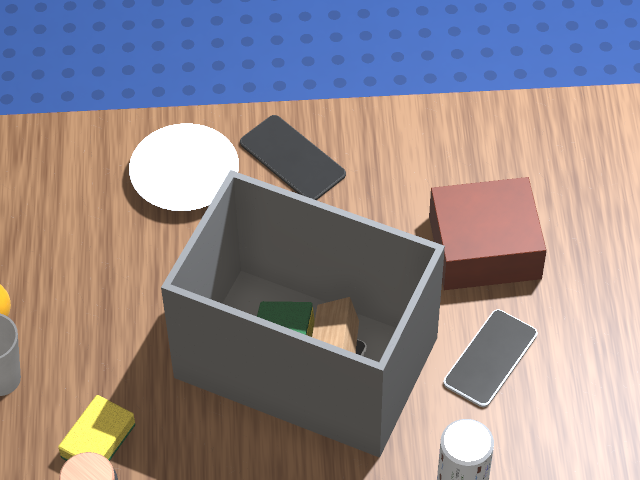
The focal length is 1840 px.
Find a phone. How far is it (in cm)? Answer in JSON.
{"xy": [490, 358], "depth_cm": 247.2}
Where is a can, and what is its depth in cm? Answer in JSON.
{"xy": [465, 451], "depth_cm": 226.3}
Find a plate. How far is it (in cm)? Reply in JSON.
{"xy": [182, 166], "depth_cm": 266.8}
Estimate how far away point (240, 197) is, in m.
2.417
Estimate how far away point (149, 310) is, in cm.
253.1
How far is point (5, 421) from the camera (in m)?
2.432
